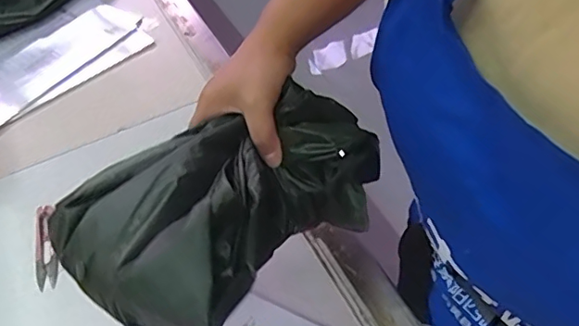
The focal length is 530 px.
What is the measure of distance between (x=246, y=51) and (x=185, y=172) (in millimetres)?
126

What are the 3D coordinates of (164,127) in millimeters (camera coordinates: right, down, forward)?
(-167, -47, 706)

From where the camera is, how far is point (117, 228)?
1.231ft

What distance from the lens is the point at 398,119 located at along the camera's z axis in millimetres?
283

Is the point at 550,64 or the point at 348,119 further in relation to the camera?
the point at 348,119

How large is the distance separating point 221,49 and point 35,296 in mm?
435

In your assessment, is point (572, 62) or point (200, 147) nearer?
point (572, 62)

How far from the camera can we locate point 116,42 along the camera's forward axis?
2.693ft

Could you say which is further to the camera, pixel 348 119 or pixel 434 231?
pixel 348 119

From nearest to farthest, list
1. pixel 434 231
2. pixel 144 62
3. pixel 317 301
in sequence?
pixel 434 231 → pixel 317 301 → pixel 144 62

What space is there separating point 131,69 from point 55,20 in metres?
0.20

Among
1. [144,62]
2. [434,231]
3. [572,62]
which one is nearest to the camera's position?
[572,62]

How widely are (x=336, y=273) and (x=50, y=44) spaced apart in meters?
0.60

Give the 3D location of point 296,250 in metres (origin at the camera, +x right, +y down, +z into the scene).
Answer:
(0.008, 0.089, 0.541)

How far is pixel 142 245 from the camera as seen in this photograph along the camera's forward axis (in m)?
0.34

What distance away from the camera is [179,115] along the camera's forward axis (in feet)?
2.34

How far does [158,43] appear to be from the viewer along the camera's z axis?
818 millimetres

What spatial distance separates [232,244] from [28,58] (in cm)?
62.9

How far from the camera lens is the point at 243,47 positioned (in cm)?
45.3

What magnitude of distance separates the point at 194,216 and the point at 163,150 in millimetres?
100

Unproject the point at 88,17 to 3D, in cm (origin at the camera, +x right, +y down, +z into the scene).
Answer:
(-33.6, -24.4, 88.8)

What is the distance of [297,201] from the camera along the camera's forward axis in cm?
45.5

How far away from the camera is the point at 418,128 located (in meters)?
0.25
